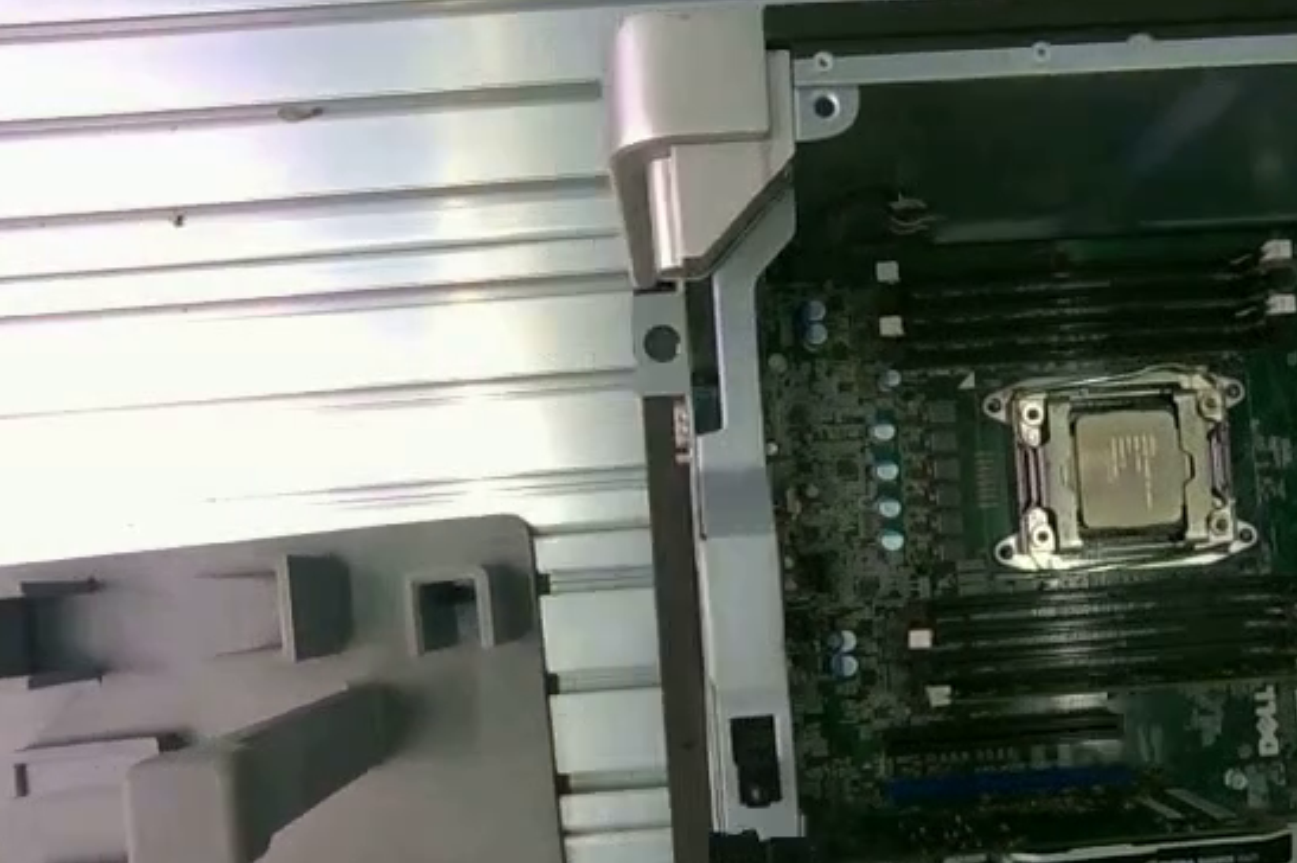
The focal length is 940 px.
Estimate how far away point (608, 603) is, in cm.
37.2
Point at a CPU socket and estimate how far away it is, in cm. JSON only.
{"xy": [1122, 456], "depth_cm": 35.3}
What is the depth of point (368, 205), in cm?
37.6
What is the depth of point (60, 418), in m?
0.371
